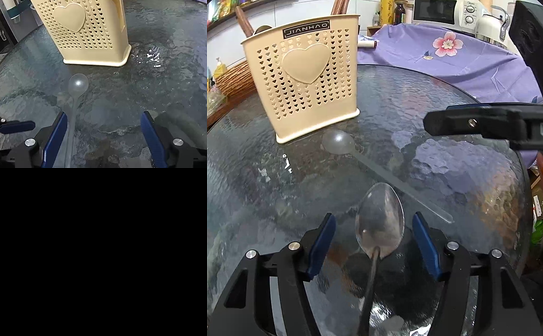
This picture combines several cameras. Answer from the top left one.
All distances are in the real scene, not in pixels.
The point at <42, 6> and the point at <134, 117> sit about 0.214 meters from each other.
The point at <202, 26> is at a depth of 0.270 meters.
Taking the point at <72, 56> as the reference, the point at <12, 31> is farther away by 0.489 meters.
